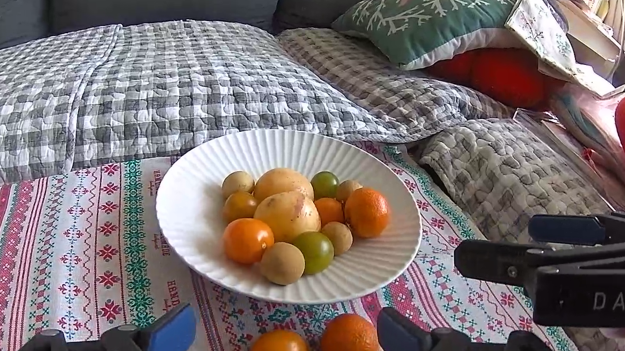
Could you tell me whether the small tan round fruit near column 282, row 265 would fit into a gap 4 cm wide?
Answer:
Yes.
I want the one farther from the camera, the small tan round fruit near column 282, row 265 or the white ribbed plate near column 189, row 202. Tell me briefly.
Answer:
The white ribbed plate is the farther one.
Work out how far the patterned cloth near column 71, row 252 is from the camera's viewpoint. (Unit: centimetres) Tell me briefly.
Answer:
The patterned cloth near column 71, row 252 sits about 25.5 cm away.
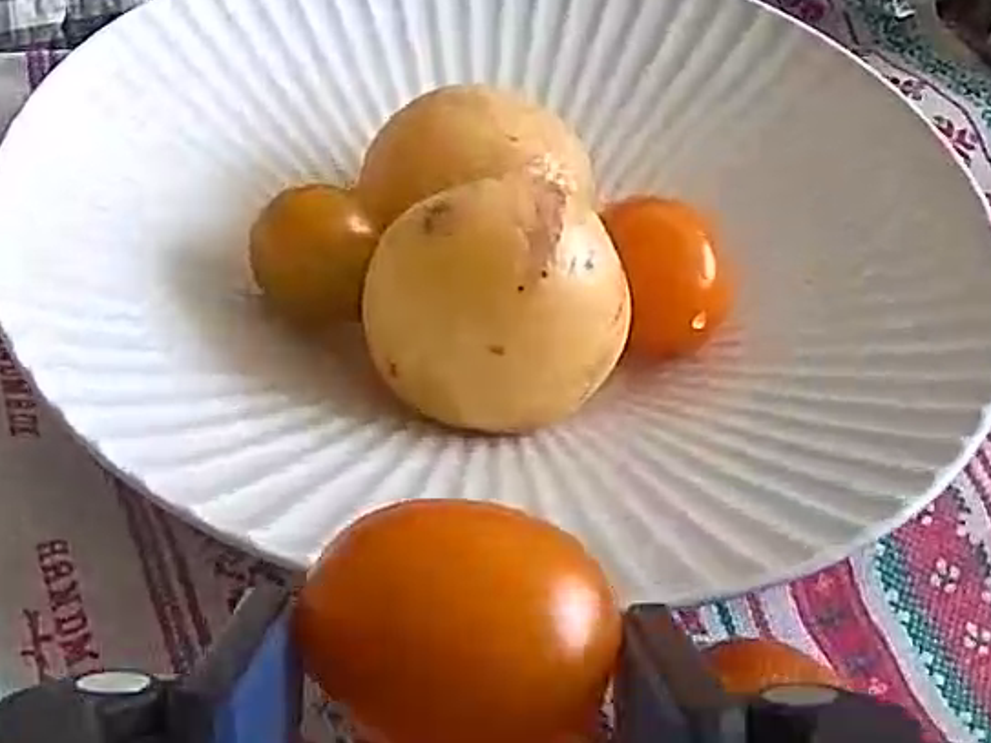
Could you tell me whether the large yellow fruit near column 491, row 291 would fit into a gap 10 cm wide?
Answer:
Yes.
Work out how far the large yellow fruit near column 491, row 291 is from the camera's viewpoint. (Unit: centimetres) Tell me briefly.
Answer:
The large yellow fruit near column 491, row 291 sits about 24.6 cm away.
